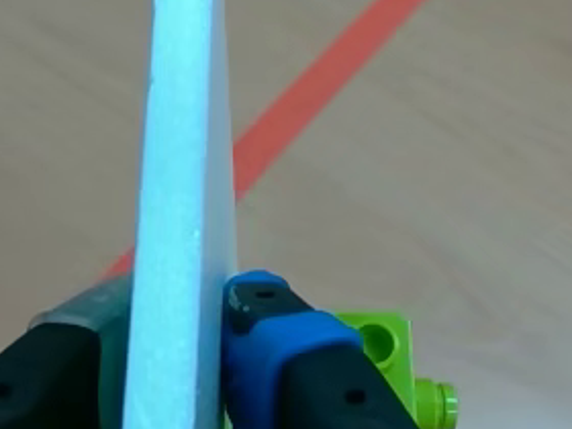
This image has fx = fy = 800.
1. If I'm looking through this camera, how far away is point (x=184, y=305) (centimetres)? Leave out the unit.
9
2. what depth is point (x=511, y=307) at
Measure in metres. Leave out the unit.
0.32
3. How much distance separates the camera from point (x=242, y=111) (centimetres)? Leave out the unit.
37
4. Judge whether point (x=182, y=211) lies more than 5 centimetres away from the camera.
Yes.
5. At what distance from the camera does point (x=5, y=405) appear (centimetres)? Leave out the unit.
8
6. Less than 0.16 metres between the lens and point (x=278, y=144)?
No.
